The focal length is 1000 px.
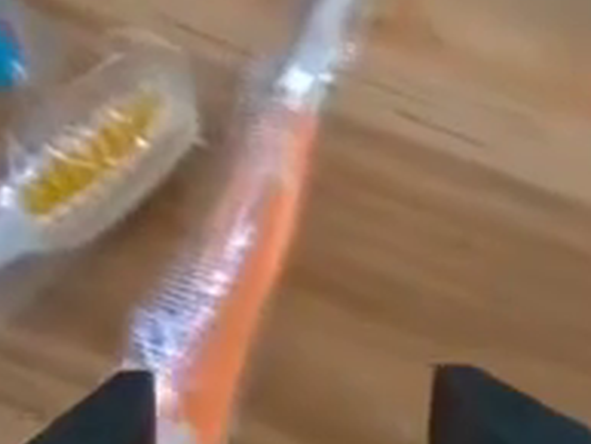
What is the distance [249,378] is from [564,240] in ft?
0.171

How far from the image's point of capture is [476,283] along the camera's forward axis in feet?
0.496

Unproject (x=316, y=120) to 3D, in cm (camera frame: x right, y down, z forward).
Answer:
(0.3, -1.5, 15.1)

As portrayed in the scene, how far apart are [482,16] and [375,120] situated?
24 millimetres

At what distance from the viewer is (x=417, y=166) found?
15.2 cm

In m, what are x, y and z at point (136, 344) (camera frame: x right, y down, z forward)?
(-0.023, 0.018, 0.143)

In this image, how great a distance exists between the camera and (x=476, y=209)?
0.501ft

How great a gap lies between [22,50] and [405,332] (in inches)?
2.75

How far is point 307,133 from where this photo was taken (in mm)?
151

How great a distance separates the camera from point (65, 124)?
0.453 feet

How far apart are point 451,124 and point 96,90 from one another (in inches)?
2.12

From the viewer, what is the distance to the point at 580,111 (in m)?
0.157

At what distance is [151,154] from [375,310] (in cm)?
4.0

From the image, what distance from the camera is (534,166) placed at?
6.09 inches

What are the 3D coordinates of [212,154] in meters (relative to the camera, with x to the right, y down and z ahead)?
(-0.013, -0.010, 0.148)

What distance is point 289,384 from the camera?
146 mm

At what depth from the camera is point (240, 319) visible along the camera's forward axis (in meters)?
0.146
